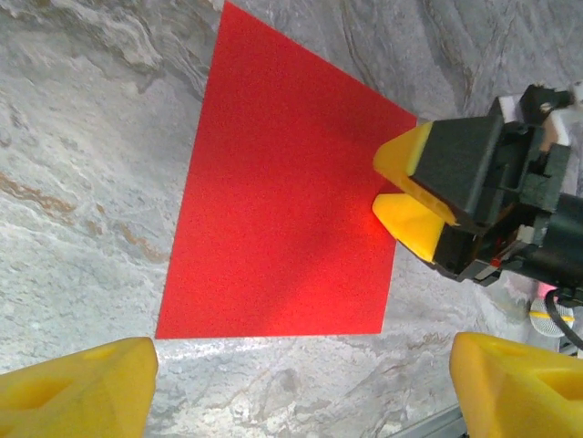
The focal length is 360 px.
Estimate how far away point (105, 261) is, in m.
0.178
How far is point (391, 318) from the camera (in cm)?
32.2
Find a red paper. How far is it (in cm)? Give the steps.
Position in the image: (284, 251)
Edge pixels: (268, 335), (321, 59)
Size in pixels = √((321 − 268)² + (335 − 59)²) = 281 px
Real size ≈ 19.6 cm
Depth = focal length × real size ÷ size in pixels = 360 × 19.6 ÷ 281 = 25.1 cm
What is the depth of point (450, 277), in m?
0.270
